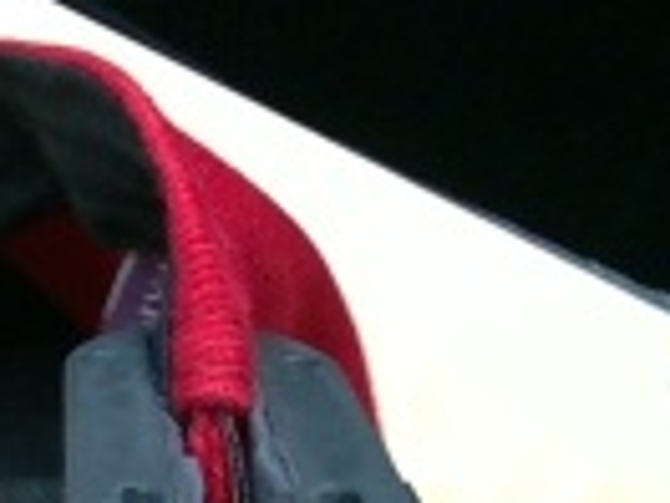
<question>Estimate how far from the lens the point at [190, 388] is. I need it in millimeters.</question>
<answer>Estimated at 90 millimeters.</answer>
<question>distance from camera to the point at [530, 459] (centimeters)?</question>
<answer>I'd estimate 34.2 centimeters.</answer>
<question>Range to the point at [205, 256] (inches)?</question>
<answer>It's about 3.8 inches away.</answer>
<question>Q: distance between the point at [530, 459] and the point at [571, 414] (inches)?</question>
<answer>Estimated: 1.1 inches.</answer>
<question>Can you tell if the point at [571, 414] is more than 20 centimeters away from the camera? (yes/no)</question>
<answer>yes</answer>
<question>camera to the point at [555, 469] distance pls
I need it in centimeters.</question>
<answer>Around 34.2 centimeters.</answer>
